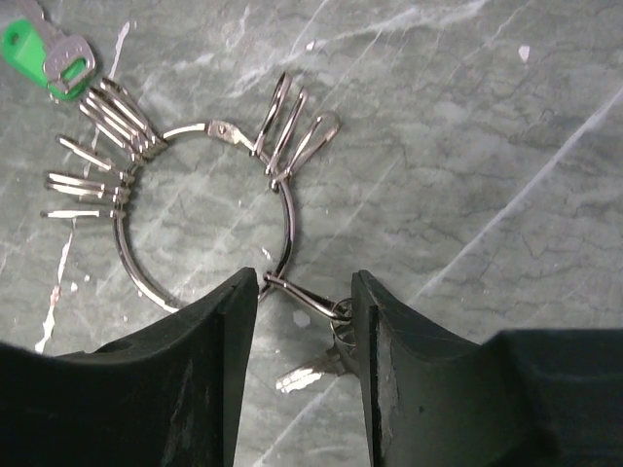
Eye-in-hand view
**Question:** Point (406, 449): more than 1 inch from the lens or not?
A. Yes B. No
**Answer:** A

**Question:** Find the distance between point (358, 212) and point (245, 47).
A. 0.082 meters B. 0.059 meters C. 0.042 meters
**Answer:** A

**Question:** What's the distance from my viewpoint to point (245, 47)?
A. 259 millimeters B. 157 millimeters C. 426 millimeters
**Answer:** B

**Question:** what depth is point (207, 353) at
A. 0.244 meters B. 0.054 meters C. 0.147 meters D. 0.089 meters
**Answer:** D

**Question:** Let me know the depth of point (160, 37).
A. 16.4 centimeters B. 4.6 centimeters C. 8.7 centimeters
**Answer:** A

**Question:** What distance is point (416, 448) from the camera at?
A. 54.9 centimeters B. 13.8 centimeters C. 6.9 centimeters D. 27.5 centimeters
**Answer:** C

